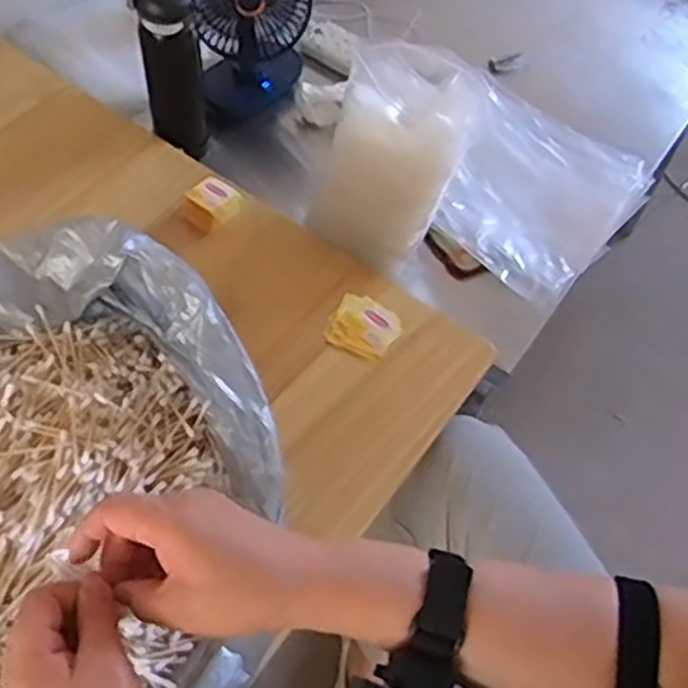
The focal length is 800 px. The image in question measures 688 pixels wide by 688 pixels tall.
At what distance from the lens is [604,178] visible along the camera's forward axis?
1029mm

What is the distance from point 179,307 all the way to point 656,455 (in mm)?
974

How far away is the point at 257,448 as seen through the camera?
24.46 inches

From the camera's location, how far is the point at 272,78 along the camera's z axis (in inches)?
42.10

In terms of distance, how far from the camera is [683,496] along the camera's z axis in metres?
1.28

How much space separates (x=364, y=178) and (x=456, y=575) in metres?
0.49

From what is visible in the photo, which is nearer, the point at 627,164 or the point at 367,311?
the point at 367,311

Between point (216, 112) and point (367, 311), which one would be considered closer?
point (367, 311)

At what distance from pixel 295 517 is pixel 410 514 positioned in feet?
0.42

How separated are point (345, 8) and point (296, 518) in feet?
2.59

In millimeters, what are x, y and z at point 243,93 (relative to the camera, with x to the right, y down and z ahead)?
(-135, -336, 1062)

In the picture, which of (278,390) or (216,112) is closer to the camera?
(278,390)

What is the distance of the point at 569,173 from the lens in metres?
1.03

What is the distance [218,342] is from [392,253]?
0.31 m

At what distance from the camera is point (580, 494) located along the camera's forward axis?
4.090 ft

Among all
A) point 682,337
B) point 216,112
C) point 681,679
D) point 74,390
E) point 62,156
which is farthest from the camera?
point 682,337

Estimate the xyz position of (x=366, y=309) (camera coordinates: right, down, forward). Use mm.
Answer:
(23, -36, 820)

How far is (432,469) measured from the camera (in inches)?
30.19

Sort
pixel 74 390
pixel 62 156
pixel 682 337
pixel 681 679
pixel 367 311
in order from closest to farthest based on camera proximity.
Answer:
pixel 681 679, pixel 74 390, pixel 367 311, pixel 62 156, pixel 682 337

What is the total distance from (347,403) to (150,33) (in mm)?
447

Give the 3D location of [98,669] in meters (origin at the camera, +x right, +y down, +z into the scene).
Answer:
(-0.126, 0.167, 0.415)

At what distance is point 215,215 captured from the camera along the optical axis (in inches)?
33.21

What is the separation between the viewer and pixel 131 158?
919 mm
